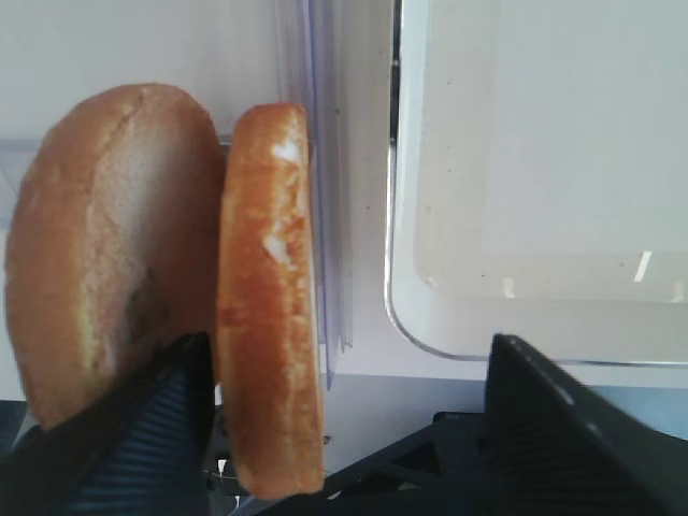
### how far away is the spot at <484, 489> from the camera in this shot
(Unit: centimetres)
Looks like 39.3cm.

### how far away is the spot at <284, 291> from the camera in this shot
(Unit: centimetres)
Looks like 9.5cm.

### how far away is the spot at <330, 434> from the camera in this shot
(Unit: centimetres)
Looks like 55.9cm.

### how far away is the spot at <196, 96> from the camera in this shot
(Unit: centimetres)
Looks like 17.1cm.

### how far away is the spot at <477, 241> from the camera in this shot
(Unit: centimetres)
Looks like 19.1cm.

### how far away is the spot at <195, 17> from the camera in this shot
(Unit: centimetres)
Looks like 15.9cm.

